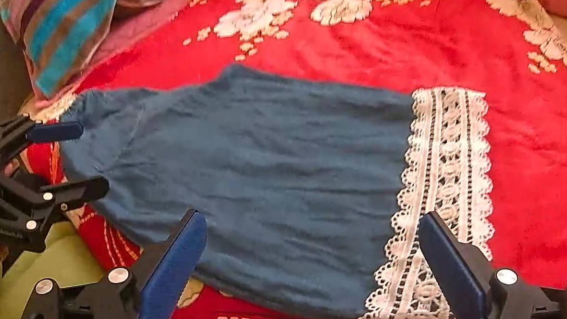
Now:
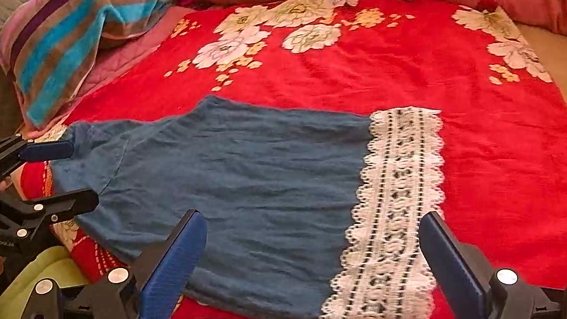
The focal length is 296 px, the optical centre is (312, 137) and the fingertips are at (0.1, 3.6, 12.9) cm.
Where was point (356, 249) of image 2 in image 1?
[402, 238]
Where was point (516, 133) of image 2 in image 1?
[557, 124]
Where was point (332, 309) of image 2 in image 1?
[377, 306]
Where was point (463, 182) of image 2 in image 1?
[509, 171]
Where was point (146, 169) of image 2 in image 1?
[162, 141]
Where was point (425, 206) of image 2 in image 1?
[475, 195]
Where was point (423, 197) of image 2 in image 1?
[472, 184]
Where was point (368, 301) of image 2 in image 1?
[418, 298]
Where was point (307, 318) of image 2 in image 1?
[350, 315]
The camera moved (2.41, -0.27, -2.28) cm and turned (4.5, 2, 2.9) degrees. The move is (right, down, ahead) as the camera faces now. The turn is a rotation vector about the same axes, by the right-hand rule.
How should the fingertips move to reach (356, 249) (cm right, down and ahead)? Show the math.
Match in image 1: (402, 238)
Lens distortion: too large to triangulate
Depth ≈ 19.6 cm
Right of the camera ≈ 3.1 cm
Down from the camera ≈ 7.9 cm
From the fingertips = (right, down, depth) - fingertips = (3.1, 7.9, 19.6) - (0.1, 3.6, 12.9) = (3.0, 4.3, 6.7) cm
Between the fingers? no
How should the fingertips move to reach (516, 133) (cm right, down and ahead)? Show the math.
Match in image 1: (557, 124)
Lens distortion: too large to triangulate
Depth ≈ 24.1 cm
Right of the camera ≈ 20.1 cm
Down from the camera ≈ -0.4 cm
From the fingertips = (right, down, depth) - fingertips = (20.1, -0.4, 24.1) - (0.1, 3.6, 12.9) = (20.0, -4.0, 11.2) cm
Between the fingers? no
